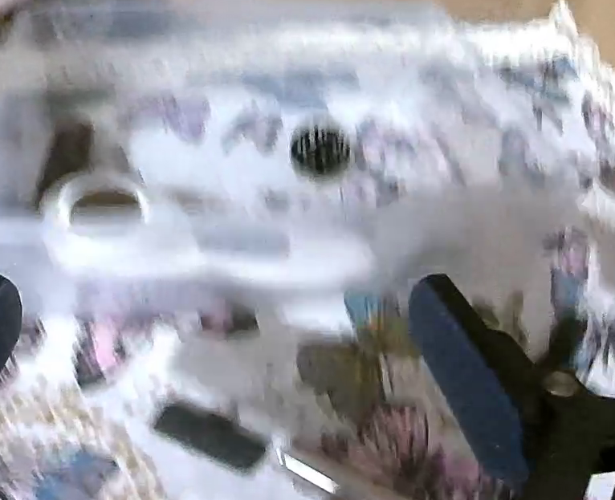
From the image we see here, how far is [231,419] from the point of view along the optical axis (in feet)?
0.620

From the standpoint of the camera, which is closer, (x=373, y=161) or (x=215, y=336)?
(x=215, y=336)

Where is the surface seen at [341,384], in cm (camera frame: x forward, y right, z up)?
(20.8, 1.6, -5.8)

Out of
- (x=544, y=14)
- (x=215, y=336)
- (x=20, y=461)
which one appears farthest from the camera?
(x=544, y=14)

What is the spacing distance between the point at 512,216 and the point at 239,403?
0.198 m

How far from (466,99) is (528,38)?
0.428 ft

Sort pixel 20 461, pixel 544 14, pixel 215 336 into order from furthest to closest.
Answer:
pixel 544 14
pixel 215 336
pixel 20 461

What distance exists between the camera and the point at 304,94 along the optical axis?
321 millimetres

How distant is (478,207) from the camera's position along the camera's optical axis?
0.947 feet

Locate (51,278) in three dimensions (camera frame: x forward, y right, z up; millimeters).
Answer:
(164, -92, -14)

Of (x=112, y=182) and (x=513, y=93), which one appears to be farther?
(x=513, y=93)

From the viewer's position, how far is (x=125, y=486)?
16.2cm

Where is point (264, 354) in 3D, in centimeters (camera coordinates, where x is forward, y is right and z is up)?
(20.8, -1.7, -4.5)

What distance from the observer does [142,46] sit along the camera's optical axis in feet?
0.895

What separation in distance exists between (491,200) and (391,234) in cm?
12.8

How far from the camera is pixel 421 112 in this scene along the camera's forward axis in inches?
13.08

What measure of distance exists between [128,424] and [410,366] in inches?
4.82

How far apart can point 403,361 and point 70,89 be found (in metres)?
0.245

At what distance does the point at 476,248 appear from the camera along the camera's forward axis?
0.268 m

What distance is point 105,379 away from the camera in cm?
18.4

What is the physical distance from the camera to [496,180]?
0.307 m

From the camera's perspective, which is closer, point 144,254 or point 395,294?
point 144,254

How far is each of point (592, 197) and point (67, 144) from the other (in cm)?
34.9
